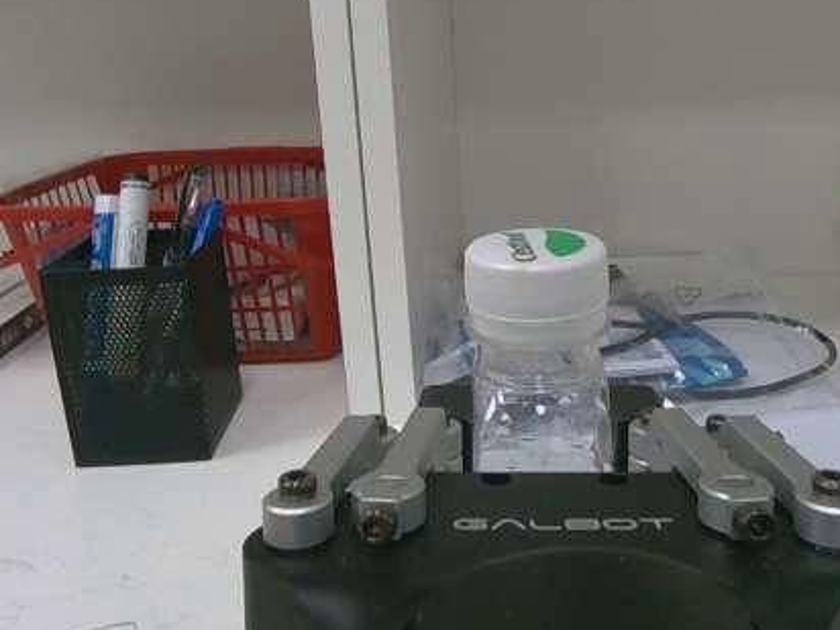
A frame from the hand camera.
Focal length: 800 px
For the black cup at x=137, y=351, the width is 9.2cm.
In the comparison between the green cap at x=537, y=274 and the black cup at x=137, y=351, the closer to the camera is the green cap.
